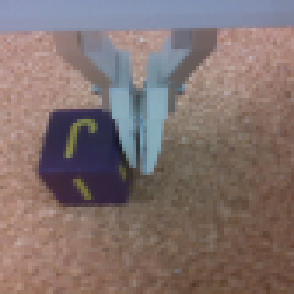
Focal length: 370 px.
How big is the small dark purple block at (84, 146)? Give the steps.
Physical size ≈ 4.7 cm
Edges: (84, 110), (84, 204)
Size in the image = 204 − 110 = 94 px
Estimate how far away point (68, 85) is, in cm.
24.3
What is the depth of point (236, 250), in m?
0.168
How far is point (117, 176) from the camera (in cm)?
16.8
